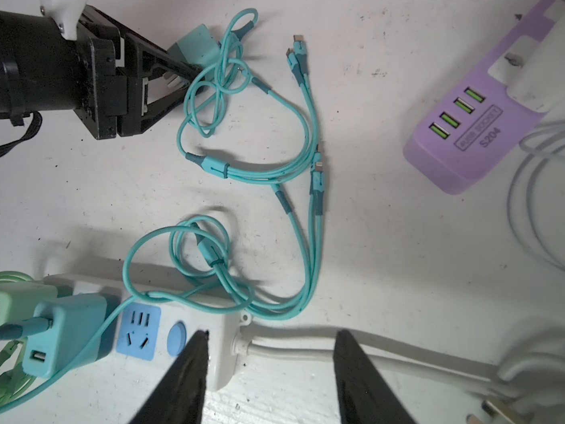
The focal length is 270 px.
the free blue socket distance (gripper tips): 150 mm
